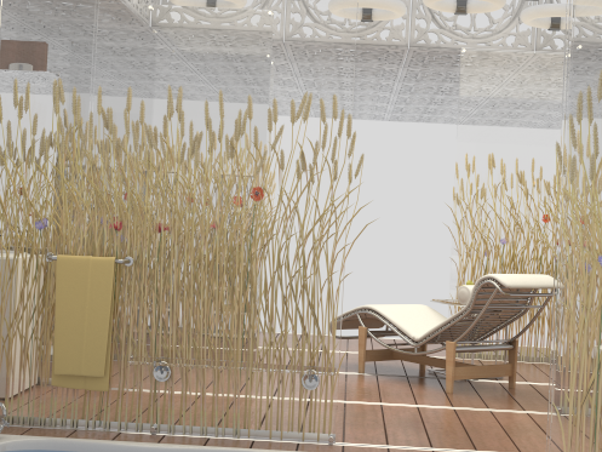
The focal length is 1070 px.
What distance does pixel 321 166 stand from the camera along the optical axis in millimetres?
5284

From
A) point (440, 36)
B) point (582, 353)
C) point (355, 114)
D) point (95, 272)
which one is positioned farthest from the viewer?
point (355, 114)

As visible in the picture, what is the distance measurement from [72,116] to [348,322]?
3505mm

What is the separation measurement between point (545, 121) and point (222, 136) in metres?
4.39

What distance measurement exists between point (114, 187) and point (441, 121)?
1248 cm

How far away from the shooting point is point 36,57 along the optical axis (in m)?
5.35

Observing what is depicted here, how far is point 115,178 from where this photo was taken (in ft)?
17.5

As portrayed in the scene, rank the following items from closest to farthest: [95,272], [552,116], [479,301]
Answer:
[95,272] < [479,301] < [552,116]

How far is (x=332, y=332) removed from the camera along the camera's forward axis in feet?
17.3

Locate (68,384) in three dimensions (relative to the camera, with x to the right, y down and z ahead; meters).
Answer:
(-1.13, 0.77, 5.29)

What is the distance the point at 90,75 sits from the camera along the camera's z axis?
5.34 m

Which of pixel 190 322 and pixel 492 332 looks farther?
pixel 492 332

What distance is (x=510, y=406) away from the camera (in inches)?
264

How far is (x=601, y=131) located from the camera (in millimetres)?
3982

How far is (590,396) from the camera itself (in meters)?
3.99

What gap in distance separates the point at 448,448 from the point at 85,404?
1.81 m

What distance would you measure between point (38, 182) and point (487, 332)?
11.8 feet

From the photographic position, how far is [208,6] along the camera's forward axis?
5.31 m

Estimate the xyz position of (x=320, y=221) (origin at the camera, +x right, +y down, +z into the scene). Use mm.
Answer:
(96, -25, 5284)

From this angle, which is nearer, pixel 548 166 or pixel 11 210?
pixel 11 210

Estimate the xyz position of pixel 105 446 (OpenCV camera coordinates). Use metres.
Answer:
(-0.91, 1.03, 5.07)

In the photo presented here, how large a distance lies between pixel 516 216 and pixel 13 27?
4923 millimetres

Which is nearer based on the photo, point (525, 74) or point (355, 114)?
point (525, 74)
